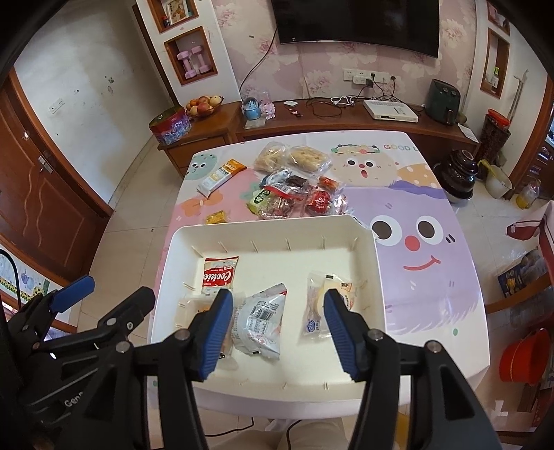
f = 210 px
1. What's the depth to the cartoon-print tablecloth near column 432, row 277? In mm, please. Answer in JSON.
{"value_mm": 295}
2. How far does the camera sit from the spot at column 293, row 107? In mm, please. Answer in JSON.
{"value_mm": 1227}
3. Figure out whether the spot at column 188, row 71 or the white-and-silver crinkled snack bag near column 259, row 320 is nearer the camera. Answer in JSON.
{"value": "white-and-silver crinkled snack bag near column 259, row 320"}
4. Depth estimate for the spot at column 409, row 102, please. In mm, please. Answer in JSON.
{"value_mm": 1124}
